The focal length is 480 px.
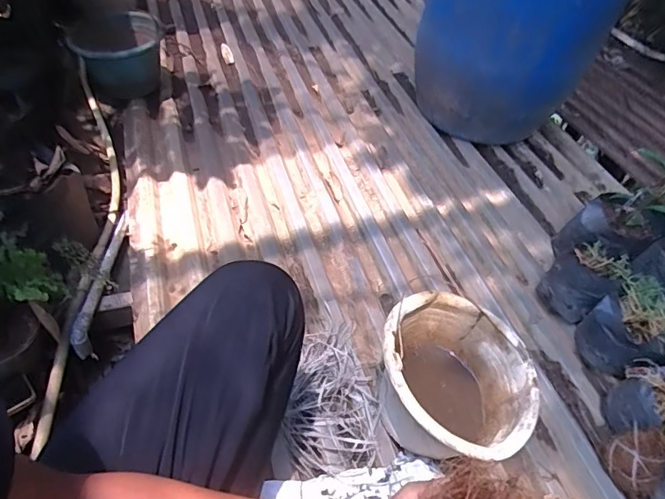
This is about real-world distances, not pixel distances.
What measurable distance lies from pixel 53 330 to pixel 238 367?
444 millimetres

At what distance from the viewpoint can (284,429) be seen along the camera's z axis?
2.410ft

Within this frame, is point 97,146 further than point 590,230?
Yes

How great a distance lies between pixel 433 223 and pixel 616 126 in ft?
2.639

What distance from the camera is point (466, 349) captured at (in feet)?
2.624

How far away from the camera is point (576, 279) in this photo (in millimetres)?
948

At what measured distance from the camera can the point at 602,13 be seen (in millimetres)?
1088

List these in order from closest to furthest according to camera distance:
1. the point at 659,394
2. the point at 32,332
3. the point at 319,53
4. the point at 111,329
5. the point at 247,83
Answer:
the point at 32,332 → the point at 659,394 → the point at 111,329 → the point at 247,83 → the point at 319,53

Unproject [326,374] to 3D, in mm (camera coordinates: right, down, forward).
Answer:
(-11, 212, 806)

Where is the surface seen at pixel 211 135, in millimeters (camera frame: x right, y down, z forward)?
(-319, -300, 1236)

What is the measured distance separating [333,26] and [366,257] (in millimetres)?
1068

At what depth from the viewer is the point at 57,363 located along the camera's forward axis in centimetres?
75.9

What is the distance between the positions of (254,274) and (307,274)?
1.619ft

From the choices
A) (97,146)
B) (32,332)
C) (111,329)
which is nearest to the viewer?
(32,332)

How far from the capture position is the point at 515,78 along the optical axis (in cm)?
116.7

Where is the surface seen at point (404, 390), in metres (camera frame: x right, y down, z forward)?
(0.097, 0.191, 0.654)

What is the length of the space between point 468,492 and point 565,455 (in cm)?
48.8

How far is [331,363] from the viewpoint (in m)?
0.826

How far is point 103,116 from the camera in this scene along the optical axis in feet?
4.015

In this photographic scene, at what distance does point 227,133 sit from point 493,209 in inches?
27.96

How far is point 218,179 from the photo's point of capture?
3.721ft

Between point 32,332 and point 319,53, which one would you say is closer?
point 32,332
